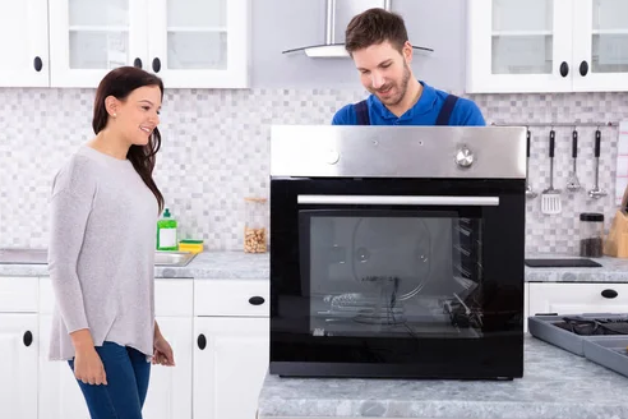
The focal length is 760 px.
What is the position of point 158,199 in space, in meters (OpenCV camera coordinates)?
(-0.42, -0.03, 2.06)

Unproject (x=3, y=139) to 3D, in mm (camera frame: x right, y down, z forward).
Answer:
(-1370, -307, 3358)

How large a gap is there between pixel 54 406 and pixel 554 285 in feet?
6.24

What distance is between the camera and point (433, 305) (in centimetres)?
142

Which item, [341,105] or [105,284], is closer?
[105,284]

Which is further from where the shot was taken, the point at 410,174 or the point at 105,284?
the point at 105,284

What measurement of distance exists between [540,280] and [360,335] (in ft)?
5.16

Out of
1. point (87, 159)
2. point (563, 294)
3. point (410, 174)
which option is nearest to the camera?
point (410, 174)

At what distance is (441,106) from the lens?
2.05 metres

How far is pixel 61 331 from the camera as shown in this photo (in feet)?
6.13

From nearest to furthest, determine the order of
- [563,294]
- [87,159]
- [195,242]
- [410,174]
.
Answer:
[410,174], [87,159], [563,294], [195,242]

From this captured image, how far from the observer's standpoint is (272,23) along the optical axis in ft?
10.7

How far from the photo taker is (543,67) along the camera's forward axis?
299cm

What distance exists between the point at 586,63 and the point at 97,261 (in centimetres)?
204

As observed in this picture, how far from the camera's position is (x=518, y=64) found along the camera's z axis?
9.83ft

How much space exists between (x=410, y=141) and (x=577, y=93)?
85.5 inches

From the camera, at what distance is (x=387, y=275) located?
1.42 metres

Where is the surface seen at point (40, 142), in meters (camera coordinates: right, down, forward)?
(-1.21, -0.30, 3.36)

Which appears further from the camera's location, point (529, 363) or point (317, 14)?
point (317, 14)

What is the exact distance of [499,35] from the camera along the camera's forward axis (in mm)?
3000

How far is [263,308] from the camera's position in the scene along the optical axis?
2.78 metres

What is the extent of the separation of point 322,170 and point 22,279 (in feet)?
5.95

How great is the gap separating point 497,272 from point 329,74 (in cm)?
203
